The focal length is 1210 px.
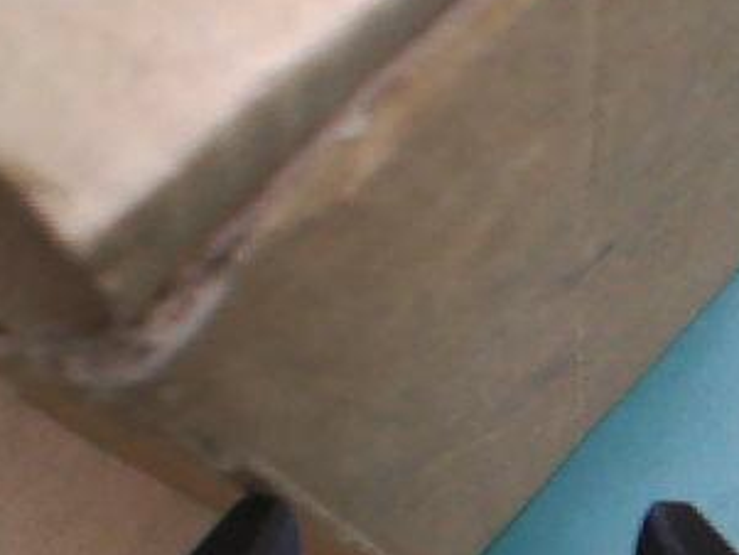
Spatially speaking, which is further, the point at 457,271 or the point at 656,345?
the point at 656,345

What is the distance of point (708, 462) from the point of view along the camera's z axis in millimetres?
243

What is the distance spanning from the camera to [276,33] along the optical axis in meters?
0.069

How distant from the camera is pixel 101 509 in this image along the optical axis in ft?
0.836

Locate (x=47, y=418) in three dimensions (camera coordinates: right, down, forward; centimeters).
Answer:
(-6.7, 3.0, 26.0)

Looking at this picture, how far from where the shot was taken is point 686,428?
0.805 ft

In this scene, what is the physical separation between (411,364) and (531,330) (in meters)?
0.030

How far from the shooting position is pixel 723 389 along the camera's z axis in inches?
9.72

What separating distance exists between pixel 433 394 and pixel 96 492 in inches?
5.89

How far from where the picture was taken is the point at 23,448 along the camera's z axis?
0.261 meters

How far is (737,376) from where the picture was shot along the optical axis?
24.7 cm

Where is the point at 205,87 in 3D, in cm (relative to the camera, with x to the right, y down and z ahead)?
(-0.9, -1.1, 6.8)

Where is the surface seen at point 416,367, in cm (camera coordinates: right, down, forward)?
(0.4, 0.8, 11.3)

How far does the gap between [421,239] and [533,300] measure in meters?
0.040

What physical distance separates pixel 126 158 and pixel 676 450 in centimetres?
19.7

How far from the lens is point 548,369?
0.159 meters

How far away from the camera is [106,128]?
68 mm

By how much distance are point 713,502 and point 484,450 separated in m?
0.097

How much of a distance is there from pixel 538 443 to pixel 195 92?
0.137m
